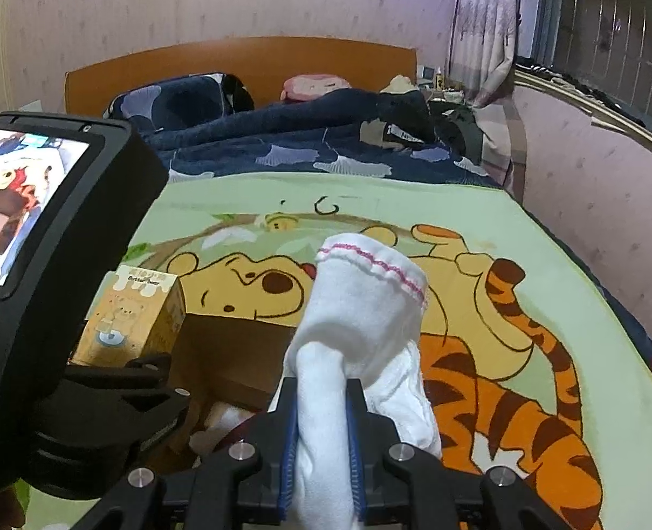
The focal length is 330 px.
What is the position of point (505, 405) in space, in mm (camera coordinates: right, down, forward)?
(269, 201, 410)

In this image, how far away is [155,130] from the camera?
4.428 feet

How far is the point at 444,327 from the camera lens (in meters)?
0.524

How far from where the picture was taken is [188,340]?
30.2 cm

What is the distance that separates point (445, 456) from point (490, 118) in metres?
1.482

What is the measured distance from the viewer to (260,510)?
5.7 centimetres

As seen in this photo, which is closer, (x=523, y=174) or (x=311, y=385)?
(x=311, y=385)

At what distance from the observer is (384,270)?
0.123 m

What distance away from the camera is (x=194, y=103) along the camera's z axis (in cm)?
137.3

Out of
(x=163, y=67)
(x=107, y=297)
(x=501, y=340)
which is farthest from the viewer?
(x=163, y=67)

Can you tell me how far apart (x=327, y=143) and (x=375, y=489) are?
4.178 ft

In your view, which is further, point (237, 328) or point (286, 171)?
point (286, 171)

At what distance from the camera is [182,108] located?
1.369 m

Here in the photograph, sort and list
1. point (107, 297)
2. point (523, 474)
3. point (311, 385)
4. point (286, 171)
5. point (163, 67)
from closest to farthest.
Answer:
point (311, 385) → point (107, 297) → point (523, 474) → point (286, 171) → point (163, 67)

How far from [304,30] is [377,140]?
804 mm

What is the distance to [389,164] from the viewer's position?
1097mm

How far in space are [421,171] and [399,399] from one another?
1.075m

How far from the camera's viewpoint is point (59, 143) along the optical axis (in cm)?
6.8

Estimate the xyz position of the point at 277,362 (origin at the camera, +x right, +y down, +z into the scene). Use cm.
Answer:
(-4.7, 9.3, 30.8)

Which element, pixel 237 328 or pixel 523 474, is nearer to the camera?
pixel 237 328

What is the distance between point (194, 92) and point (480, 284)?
1.468m

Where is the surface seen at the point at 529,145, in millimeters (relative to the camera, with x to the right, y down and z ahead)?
(973, -598, 1313)

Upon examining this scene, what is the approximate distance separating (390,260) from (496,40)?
1702 millimetres
